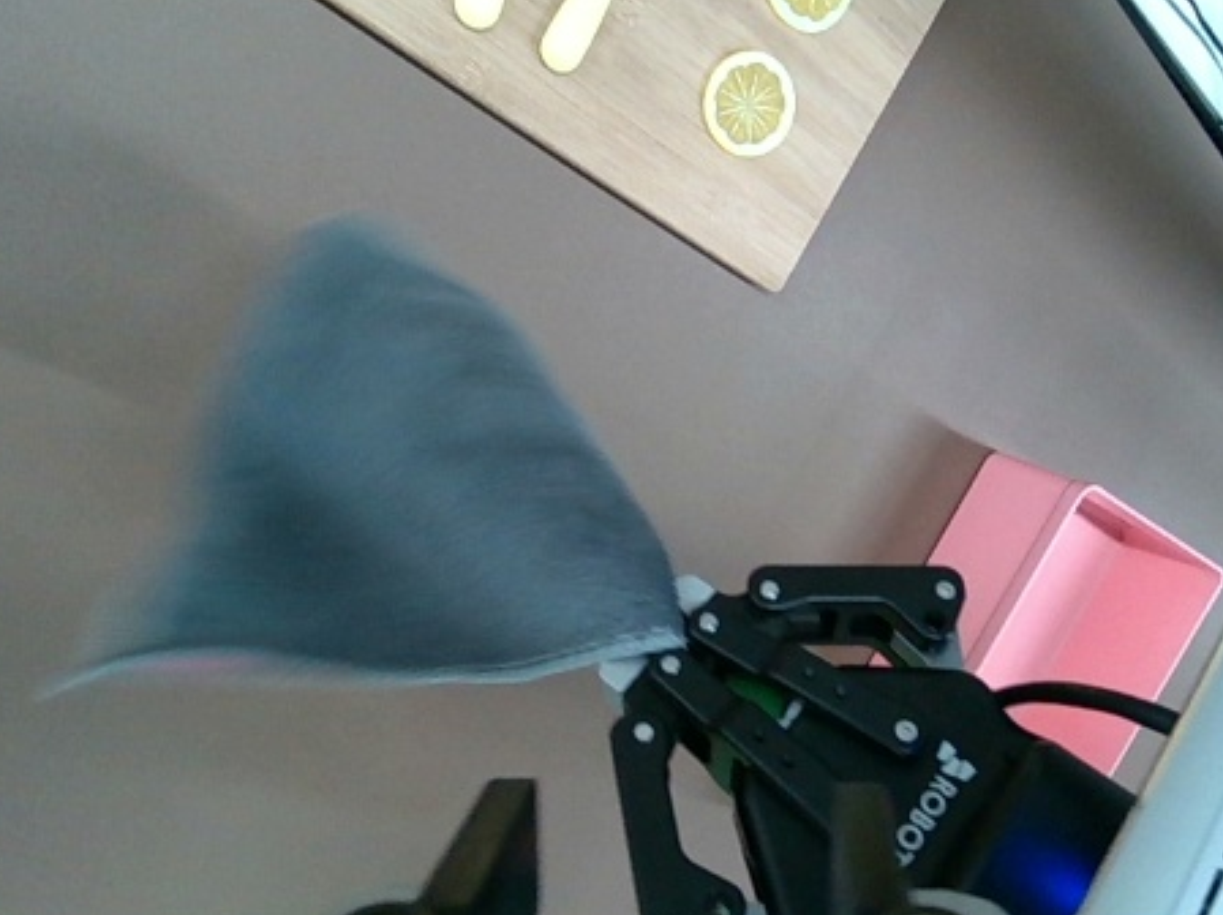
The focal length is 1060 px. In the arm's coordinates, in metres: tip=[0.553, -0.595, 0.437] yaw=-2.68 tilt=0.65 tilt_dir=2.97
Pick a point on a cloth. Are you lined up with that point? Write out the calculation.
Cloth: at (390, 483)
Where the gripper would land if lowered vertically: (432, 489)
Gap right in the image ≈ -0.007 m
Gap up in the image ≈ -0.003 m
Image right, in the arm's axes = (cos(yaw), sin(yaw)) = (cos(-2.68), sin(-2.68)) = (-0.895, -0.445)
Image up, in the arm's axes = (-sin(yaw), cos(yaw)) = (0.445, -0.895)
Move = gap right * image right + gap up * image up = -0.007 * (-0.895, -0.445) + (-0.003) * (0.445, -0.895) = (0.005, 0.006) m
Target = tip + move = (0.553, -0.595) + (0.005, 0.006) = (0.558, -0.589) m
Length of the move = sqrt(0.005^2 + 0.006^2) = 0.008 m
Lined up (within 0.02 m)? 0.008 < 0.02, so yes
